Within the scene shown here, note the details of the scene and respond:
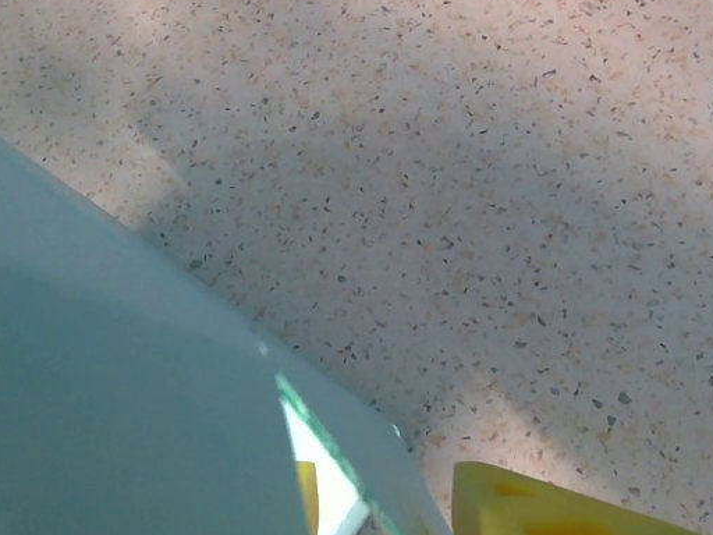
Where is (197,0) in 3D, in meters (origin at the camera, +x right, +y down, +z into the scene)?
(-0.083, -0.138, 0.289)

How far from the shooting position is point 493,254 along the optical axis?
0.682 ft

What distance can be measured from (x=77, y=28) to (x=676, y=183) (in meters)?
0.302

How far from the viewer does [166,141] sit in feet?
0.844

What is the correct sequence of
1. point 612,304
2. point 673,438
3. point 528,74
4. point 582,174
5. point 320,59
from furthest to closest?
1. point 320,59
2. point 528,74
3. point 582,174
4. point 612,304
5. point 673,438

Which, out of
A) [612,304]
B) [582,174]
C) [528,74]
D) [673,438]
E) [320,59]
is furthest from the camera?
[320,59]

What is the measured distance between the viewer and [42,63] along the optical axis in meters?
0.292

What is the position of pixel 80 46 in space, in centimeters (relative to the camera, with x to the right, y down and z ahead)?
(-14.4, -11.5, 29.2)

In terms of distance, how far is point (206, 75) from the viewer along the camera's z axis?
268mm

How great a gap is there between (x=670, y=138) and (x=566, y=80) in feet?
0.162

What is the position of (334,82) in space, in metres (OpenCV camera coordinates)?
(-0.010, -0.084, 0.253)

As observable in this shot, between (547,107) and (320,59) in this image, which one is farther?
(320,59)

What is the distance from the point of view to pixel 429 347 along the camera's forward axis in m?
0.199

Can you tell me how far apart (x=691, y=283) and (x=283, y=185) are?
0.164 metres

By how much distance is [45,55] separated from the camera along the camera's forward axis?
0.965ft

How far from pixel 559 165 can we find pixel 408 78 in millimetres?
78

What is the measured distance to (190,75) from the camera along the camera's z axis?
27.0 centimetres

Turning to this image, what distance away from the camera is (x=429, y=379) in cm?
19.4

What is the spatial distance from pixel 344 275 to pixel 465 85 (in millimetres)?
101

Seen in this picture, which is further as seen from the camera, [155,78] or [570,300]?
[155,78]

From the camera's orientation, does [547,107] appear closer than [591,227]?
No

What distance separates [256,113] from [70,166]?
0.304 ft

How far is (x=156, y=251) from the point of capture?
0.235 meters
